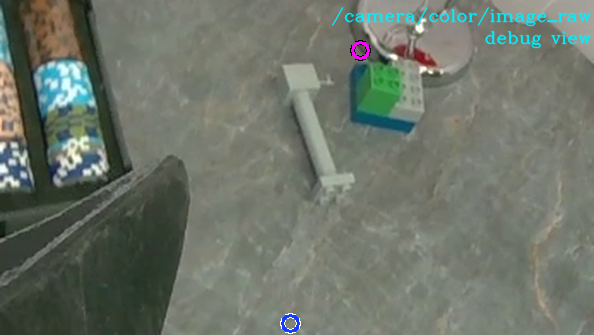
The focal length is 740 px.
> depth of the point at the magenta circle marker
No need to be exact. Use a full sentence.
The camera is separated from the point at the magenta circle marker by 0.79 m.
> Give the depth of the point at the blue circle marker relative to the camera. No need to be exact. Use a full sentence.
The picture puts the point at the blue circle marker at a depth of 0.61 m.
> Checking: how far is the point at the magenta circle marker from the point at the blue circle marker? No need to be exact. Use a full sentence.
The point at the magenta circle marker and the point at the blue circle marker are 0.32 m apart.
